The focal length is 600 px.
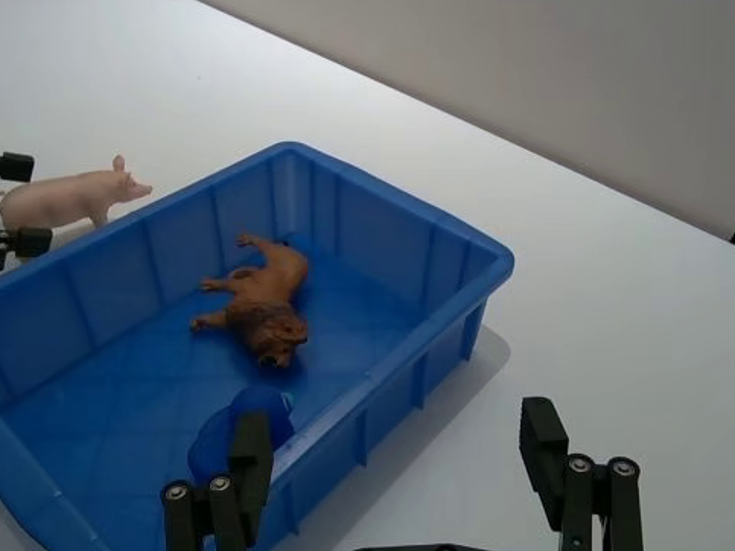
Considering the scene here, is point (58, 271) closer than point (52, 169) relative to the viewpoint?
Yes

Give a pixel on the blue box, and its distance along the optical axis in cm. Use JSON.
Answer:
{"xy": [480, 273], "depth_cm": 33.8}

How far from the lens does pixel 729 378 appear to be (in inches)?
14.17

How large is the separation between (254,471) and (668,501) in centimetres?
23.7

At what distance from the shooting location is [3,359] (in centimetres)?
29.5

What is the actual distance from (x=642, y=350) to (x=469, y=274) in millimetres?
128

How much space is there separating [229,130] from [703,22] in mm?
391

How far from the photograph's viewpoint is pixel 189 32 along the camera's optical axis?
703 millimetres

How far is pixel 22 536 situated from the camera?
0.267 m

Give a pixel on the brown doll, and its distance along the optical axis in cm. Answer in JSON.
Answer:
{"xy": [262, 308], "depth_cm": 33.3}

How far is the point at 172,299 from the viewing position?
0.368 m

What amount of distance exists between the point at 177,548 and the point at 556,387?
0.857 ft

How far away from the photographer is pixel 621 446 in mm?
319

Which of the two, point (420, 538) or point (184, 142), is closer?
point (420, 538)

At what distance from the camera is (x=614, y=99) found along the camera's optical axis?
0.487 meters

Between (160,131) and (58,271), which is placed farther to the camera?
(160,131)

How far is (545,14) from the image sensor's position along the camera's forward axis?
1.623 ft

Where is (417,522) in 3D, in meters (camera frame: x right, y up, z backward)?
(0.024, -0.116, -0.281)

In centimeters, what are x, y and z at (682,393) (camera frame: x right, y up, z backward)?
(18.6, -7.0, -34.9)
